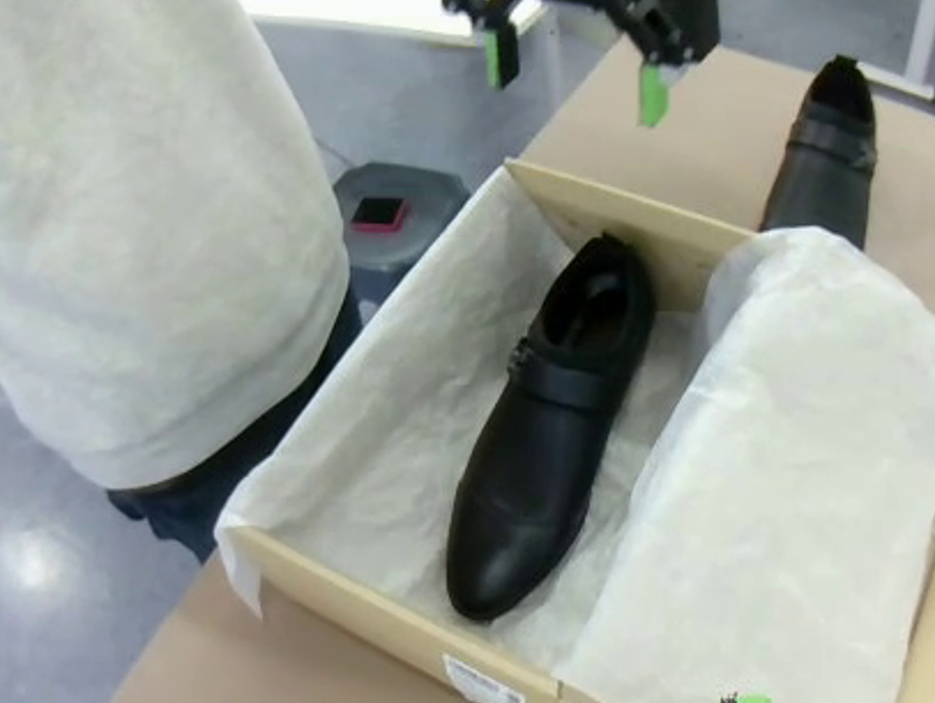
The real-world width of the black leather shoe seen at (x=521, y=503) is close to 0.07 metres.
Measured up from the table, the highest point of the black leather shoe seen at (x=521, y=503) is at 0.10 metres.
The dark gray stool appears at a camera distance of 1.42 metres.
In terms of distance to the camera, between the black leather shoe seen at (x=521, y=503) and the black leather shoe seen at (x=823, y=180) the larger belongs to the black leather shoe seen at (x=823, y=180).
